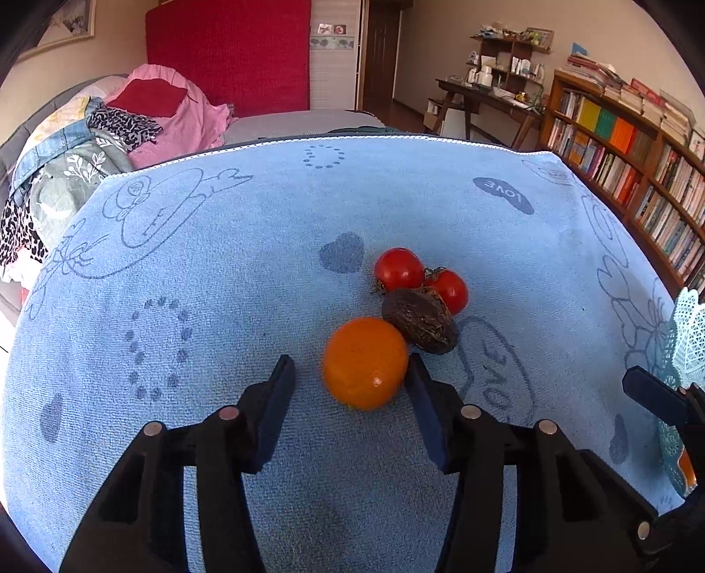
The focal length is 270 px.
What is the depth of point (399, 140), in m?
0.338
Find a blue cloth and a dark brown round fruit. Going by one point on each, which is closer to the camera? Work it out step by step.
Blue cloth: at (197, 269), depth ~ 15.8 cm
Dark brown round fruit: at (419, 315), depth ~ 11.7 cm
Depths: 11.7 < 15.8
Closer: dark brown round fruit
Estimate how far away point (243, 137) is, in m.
1.311
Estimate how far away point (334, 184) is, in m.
0.234
